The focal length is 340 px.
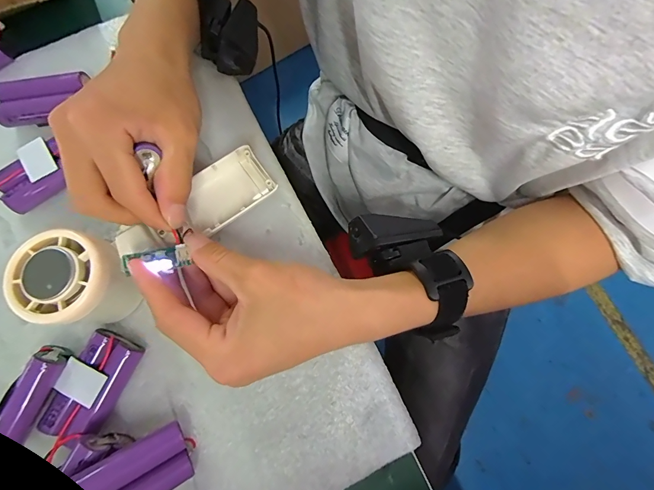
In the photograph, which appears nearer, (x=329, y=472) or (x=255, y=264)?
(x=255, y=264)

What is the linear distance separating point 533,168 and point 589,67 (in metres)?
0.090

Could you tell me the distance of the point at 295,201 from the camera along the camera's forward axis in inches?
9.95

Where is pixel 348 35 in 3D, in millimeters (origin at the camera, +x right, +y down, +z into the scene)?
(17, -168, 269)

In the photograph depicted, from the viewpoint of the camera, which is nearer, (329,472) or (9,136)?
(329,472)

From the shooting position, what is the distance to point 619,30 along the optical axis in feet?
0.473

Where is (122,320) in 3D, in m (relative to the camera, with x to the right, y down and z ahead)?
(-0.145, 0.053, 0.238)

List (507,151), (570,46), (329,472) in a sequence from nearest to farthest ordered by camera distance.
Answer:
1. (570,46)
2. (329,472)
3. (507,151)

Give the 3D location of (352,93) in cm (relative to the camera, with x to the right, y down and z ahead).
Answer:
(2.3, -14.2, 31.2)

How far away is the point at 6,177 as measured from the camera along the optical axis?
24.5 cm

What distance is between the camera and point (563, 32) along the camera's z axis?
15.5 cm

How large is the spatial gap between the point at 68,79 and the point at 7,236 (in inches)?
5.08

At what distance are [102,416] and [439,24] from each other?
0.328m

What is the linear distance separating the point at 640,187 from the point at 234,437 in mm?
300

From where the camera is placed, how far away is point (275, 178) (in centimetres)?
25.4

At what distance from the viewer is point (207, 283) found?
21.7 centimetres

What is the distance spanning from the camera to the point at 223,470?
215 millimetres

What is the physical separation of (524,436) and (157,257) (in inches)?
42.33

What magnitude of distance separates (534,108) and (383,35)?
0.100 meters

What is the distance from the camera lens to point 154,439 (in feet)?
0.661

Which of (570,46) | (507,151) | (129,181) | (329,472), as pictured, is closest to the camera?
(570,46)

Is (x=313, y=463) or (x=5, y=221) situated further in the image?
(x=5, y=221)

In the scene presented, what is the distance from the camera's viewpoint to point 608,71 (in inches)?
6.20
